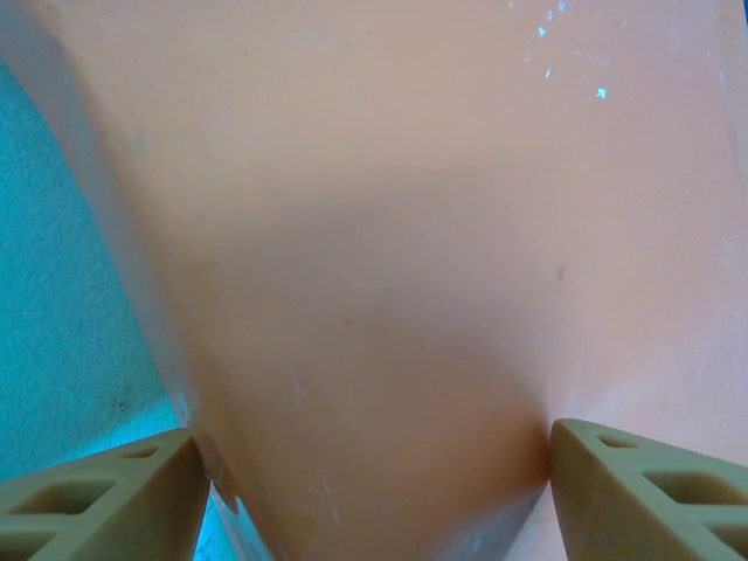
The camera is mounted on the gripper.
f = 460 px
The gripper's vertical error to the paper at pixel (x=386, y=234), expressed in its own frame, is 37 millimetres up.
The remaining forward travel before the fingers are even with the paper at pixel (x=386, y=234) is 23 millimetres.
